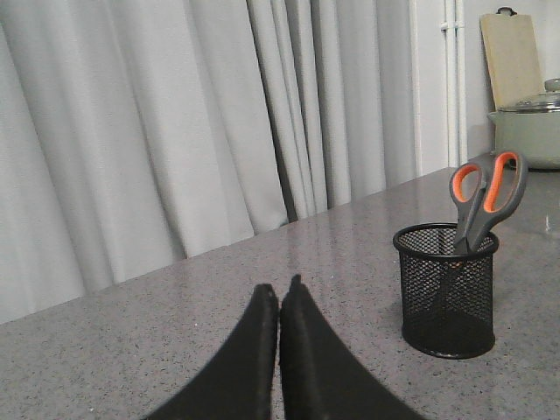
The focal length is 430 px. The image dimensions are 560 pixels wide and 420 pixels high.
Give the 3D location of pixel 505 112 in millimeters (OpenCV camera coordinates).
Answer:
(533, -190, 1033)

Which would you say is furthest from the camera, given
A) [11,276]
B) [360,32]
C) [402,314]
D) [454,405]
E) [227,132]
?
[360,32]

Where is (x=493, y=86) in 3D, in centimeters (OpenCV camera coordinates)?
(54.4, -27.2, 111.0)

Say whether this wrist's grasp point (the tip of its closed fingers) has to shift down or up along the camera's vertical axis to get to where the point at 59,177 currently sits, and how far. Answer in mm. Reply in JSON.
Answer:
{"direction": "up", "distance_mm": 53}

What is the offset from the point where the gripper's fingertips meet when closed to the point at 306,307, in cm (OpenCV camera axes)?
(0.6, -0.7, -2.0)

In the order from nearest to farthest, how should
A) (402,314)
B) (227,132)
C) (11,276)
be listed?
(402,314) → (11,276) → (227,132)

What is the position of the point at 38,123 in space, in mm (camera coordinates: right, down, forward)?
(-305, -87, 549)

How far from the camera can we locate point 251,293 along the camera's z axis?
0.539 meters

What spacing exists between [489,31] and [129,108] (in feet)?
2.968

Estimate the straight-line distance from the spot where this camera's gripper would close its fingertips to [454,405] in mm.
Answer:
279

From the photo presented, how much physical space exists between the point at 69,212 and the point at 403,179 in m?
0.735

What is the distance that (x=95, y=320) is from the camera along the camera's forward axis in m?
0.508

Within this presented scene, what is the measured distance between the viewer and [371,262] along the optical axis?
0.595 metres

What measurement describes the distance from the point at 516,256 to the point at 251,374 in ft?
1.920

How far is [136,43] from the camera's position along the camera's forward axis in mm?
602

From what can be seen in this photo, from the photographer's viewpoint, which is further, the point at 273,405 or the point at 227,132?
the point at 227,132

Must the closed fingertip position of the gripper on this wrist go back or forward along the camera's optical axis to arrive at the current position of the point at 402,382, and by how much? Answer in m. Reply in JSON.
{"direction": "forward", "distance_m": 0.240}

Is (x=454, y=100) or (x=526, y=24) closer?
(x=454, y=100)

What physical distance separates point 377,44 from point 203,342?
0.685m

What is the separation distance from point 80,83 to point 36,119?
7.2cm

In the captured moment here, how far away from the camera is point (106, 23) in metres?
0.579

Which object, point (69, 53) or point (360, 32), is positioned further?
point (360, 32)

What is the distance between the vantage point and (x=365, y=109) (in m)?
0.898

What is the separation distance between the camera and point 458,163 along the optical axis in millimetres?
1096

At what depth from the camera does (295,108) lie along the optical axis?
77.4cm

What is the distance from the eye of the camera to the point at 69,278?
1.861 ft

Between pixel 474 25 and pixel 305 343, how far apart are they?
1.160 metres
